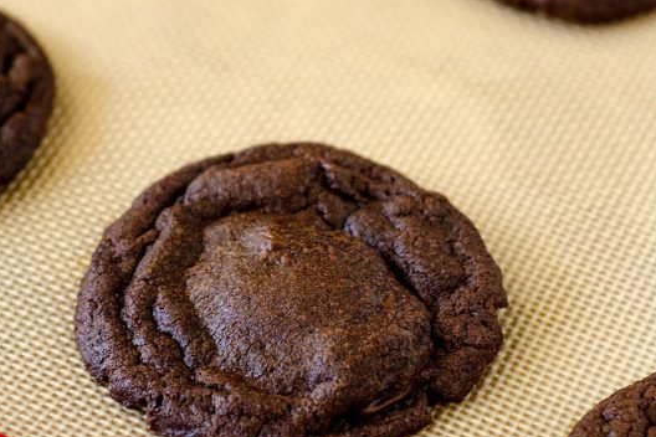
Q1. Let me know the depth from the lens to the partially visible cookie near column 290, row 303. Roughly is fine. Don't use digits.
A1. Forty-one centimetres

